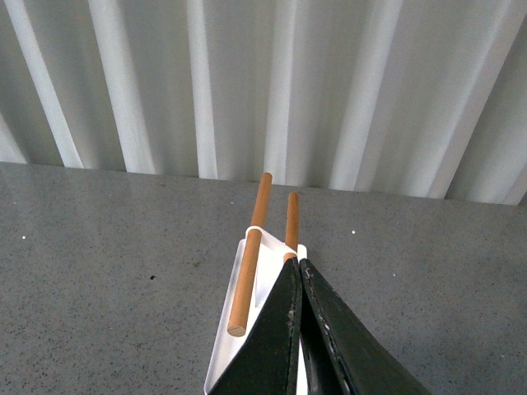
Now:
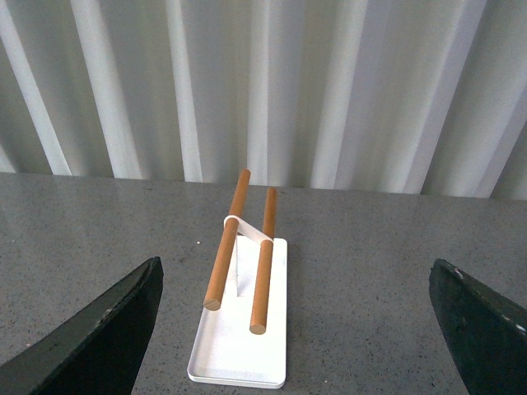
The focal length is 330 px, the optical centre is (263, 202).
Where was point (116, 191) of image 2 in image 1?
[129, 186]
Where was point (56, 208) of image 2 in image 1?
[67, 203]
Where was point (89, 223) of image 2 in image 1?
[101, 221]
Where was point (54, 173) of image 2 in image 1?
[66, 165]
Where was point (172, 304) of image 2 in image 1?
[187, 314]
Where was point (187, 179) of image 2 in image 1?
[201, 176]
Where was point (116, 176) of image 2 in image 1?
[129, 170]
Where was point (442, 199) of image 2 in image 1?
[468, 205]
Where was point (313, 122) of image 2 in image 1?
[336, 120]
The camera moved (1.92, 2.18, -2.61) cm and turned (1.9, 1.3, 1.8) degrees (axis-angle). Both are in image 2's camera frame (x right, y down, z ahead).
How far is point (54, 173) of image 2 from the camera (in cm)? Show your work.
Match in image 1: (66, 165)
Lens distortion: small
Without the rotation = (66, 165) rotated by (-1.9, -1.3, -1.8) degrees = (55, 182)
Disparity in y = 182 - 173 = 9 px, too small to triangulate
Estimated depth ≈ 73.4 cm
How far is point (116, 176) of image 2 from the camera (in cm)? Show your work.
Match in image 1: (129, 170)
Lens distortion: small
Without the rotation = (129, 170) rotated by (-1.9, -1.3, -1.8) degrees = (120, 185)
Disparity in y = 185 - 176 = 9 px, too small to triangulate
Estimated depth ≈ 73.0 cm
